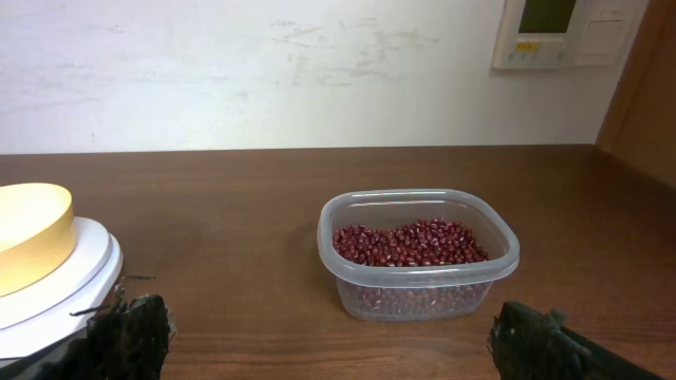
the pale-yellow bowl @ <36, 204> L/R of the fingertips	Left.
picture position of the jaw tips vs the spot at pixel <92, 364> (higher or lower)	Higher.
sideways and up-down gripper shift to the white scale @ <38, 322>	231 millimeters to the left, 132 millimeters down.
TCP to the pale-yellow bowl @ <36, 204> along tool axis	218 millimeters.
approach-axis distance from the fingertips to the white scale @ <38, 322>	124 millimeters.
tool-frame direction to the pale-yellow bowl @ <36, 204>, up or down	Down.
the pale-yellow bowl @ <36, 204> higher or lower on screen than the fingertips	Higher.
